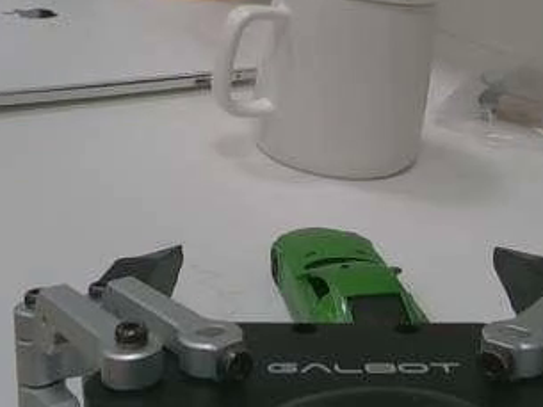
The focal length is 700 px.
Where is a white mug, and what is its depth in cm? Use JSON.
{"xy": [339, 98], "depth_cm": 33.5}
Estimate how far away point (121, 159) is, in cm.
33.7
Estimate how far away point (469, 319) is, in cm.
25.1
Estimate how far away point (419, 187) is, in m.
0.353
